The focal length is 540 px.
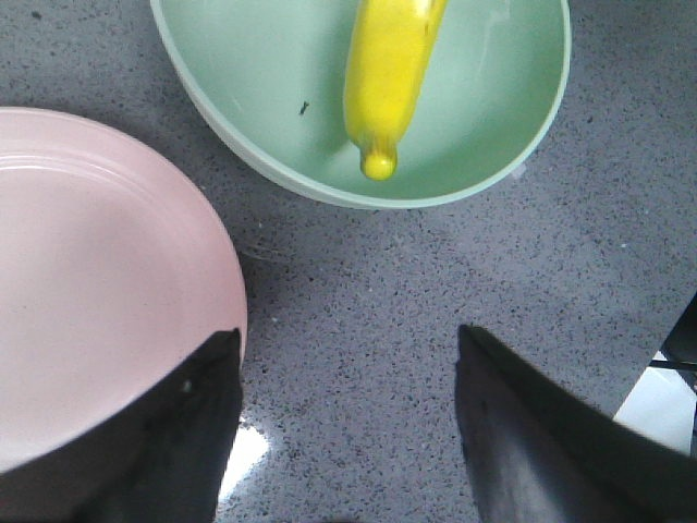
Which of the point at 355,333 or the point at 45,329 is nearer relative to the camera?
the point at 45,329

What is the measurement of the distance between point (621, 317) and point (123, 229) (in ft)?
1.042

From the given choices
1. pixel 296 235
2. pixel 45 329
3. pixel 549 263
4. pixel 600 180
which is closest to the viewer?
pixel 45 329

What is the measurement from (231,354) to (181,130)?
0.214 metres

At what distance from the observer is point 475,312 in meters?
0.331

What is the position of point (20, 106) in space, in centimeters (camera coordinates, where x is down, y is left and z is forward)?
(-6.5, 16.0, 26.3)

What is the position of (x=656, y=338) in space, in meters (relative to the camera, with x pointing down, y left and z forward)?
(0.068, -0.211, 0.373)

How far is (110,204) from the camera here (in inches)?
10.26

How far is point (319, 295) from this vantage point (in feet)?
0.982

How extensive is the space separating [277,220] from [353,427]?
121 mm

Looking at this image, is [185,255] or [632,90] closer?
[185,255]

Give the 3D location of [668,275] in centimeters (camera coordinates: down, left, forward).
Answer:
(2.5, -22.8, 38.7)

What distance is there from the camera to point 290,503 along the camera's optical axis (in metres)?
0.278

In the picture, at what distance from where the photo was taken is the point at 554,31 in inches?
10.69

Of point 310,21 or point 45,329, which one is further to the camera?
point 310,21

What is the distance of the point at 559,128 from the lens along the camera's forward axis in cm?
37.6

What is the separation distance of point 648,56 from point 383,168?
1.014ft

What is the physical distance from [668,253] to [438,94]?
0.216 m

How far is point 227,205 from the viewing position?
289 millimetres

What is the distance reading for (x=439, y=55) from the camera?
31.5cm

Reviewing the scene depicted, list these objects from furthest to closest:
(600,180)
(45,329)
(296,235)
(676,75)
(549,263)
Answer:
1. (676,75)
2. (600,180)
3. (549,263)
4. (296,235)
5. (45,329)

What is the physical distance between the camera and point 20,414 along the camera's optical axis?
0.242 meters

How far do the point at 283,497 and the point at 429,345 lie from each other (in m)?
0.114
